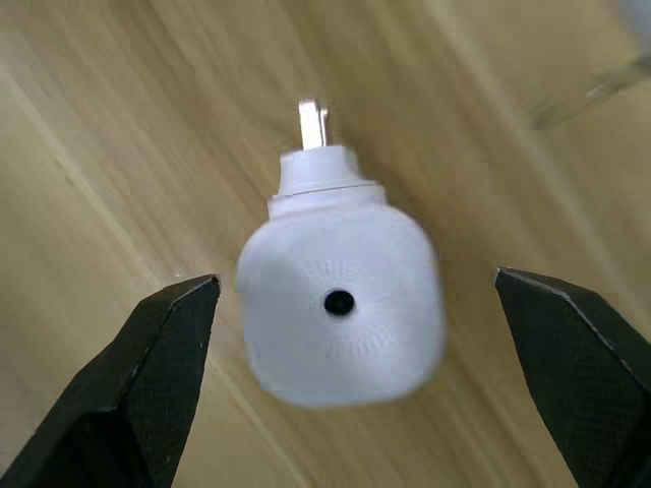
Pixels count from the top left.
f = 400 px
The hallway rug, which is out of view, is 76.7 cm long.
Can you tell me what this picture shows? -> A white plug-in device with rounded corners and a dark round hole in its middle lies on a wood-grain surface between two dark gripper fingers.
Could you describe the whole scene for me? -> The view looks down on a light brown wood-grain surface, where a white device with metal plug prongs at the top is lying. Two black gripper fingers reach in from the lower left and lower right. Part of something pale is blurred at the top right corner.
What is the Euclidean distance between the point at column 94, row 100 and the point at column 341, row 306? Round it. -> It's about 0.11 m.
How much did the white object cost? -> I can't tell its price from the photo.
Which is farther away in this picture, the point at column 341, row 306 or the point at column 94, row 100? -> The point at column 94, row 100 is more distant.
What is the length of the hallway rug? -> 76.7 cm
